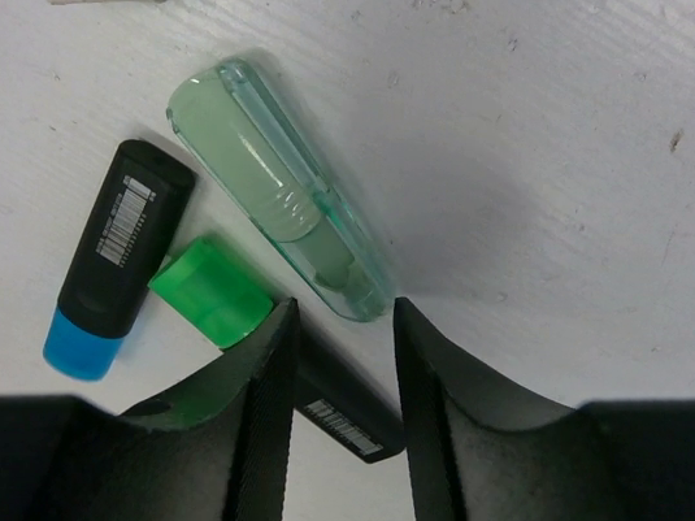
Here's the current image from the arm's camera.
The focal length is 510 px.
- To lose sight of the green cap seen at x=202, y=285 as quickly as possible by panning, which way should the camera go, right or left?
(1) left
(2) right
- 2
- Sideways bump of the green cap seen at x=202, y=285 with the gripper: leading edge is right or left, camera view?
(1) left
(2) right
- 1
